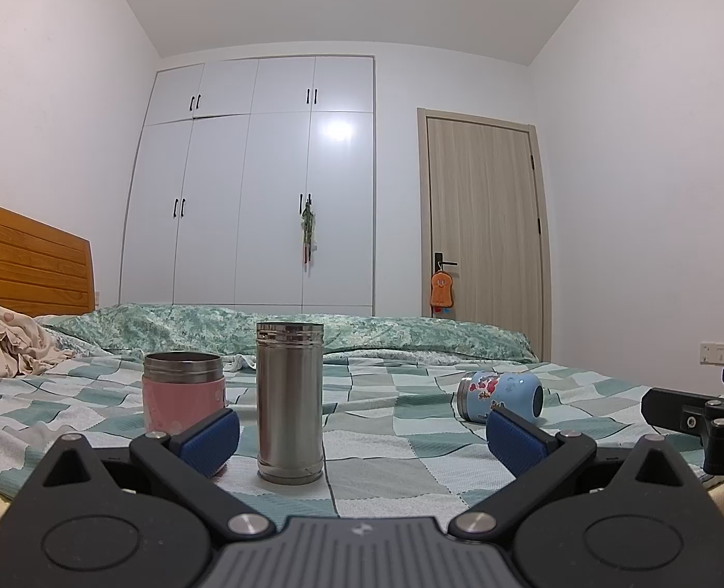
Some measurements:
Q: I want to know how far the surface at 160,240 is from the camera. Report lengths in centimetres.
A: 227.9 centimetres.
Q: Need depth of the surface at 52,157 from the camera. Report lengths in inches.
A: 56.0 inches.
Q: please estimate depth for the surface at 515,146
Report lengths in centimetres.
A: 246.6 centimetres.
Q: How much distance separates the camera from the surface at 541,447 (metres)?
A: 0.095 metres.
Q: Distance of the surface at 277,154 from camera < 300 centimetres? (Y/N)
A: Y.
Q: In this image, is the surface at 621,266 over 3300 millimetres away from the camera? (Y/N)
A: N.
